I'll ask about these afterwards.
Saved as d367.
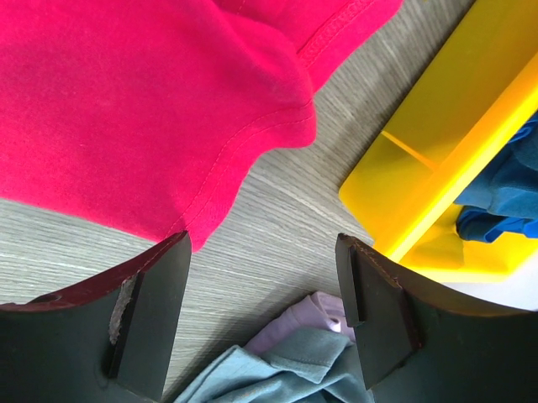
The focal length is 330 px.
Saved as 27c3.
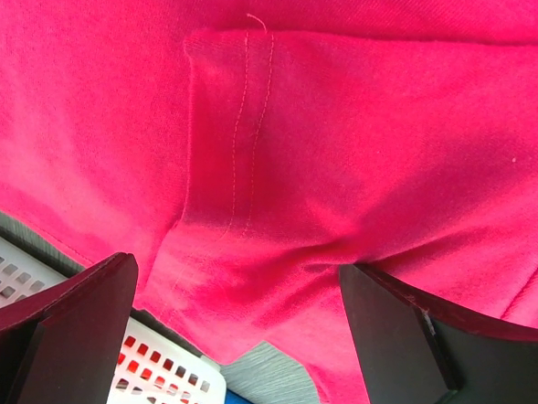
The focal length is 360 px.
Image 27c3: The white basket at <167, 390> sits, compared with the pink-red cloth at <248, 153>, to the left in the photo.
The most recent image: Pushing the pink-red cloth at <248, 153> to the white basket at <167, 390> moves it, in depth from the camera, farther
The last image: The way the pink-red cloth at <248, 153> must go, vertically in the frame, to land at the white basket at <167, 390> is down.
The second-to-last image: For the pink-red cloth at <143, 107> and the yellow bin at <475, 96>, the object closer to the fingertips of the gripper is the pink-red cloth.
